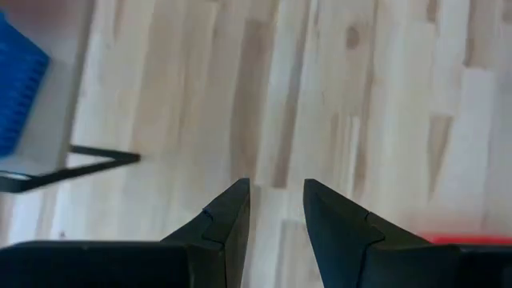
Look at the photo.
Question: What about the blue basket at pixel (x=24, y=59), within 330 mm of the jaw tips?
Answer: Yes

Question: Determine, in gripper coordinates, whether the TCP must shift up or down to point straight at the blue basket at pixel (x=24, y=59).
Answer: Up

